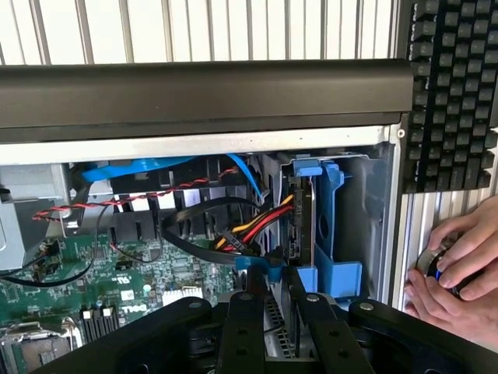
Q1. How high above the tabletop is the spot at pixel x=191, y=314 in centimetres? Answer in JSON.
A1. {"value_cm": 26.0}

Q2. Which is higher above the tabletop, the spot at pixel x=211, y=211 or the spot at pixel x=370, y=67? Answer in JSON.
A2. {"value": "spot at pixel x=370, y=67"}

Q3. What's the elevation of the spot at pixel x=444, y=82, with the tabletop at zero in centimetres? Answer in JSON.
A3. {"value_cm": 4.3}

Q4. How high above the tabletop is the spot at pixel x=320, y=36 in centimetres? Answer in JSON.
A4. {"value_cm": 0.0}

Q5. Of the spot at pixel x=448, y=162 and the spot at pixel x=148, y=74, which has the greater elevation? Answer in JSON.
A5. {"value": "spot at pixel x=148, y=74"}

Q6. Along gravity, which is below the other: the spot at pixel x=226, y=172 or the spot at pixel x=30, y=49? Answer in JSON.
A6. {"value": "spot at pixel x=30, y=49"}

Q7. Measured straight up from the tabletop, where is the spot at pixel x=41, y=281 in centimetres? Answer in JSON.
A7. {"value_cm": 2.6}

